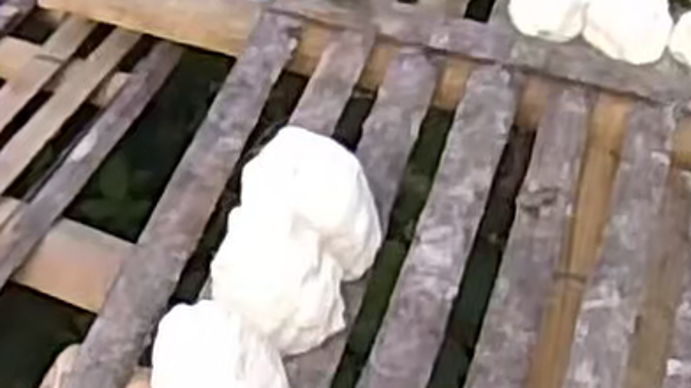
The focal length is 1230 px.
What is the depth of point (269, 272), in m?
0.854
